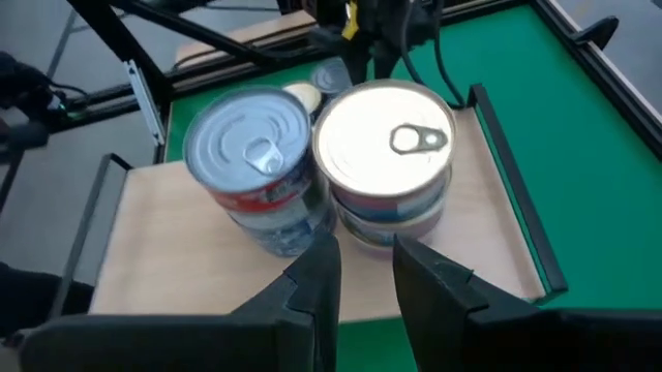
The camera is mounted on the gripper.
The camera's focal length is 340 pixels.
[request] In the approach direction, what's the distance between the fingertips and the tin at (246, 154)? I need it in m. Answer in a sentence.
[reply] Depth-wise, along the approach, the tin at (246, 154) lies in front of the fingers by 0.112 metres.
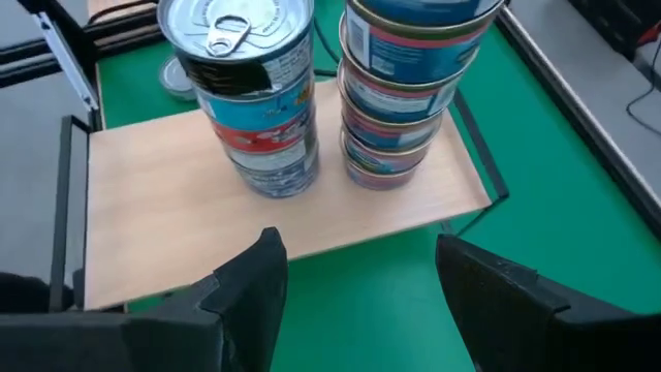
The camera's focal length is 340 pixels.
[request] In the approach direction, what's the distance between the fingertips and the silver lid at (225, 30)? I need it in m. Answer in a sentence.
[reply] Depth-wise, along the approach, the silver lid at (225, 30) lies in front of the fingers by 0.102 metres.
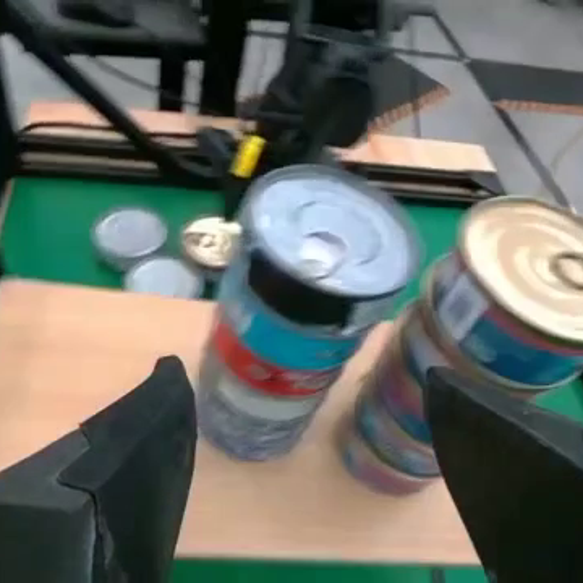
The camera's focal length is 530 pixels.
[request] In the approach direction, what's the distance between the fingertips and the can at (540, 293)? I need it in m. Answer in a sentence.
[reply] Depth-wise, along the approach, the can at (540, 293) lies in front of the fingers by 0.115 metres.
